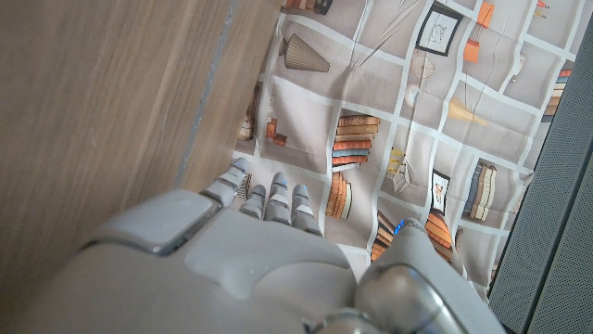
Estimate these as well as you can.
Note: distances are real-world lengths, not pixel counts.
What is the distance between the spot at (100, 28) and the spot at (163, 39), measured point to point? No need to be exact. 5 cm
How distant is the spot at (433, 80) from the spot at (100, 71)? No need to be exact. 67 cm
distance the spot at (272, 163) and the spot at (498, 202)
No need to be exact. 68 cm
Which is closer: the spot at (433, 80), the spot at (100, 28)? The spot at (100, 28)
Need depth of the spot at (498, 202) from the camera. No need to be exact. 62 cm
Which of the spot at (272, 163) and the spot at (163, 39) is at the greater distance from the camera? The spot at (272, 163)
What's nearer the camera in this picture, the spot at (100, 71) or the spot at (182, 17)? The spot at (100, 71)
